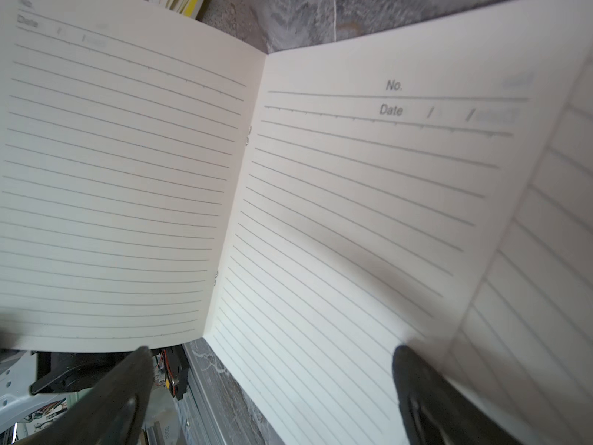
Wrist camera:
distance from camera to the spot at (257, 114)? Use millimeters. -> The camera sees the spot at (257, 114) at a depth of 165 mm.
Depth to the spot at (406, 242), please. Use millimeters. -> Judging by eye, the spot at (406, 242) is 101 mm from the camera.
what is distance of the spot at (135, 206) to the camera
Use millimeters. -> Seen from the camera, the spot at (135, 206) lies at a depth of 144 mm.
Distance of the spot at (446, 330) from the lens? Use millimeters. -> The z-distance from the camera to the spot at (446, 330) is 93 mm.
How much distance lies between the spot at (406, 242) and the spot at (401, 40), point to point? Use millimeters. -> Straight-line distance, the spot at (406, 242) to the spot at (401, 40): 71 mm.
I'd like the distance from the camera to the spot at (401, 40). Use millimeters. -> Along the camera's viewing axis, the spot at (401, 40) is 96 mm out.
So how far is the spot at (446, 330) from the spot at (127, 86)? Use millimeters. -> The Euclidean distance from the spot at (446, 330) to the spot at (127, 86) measures 180 mm.
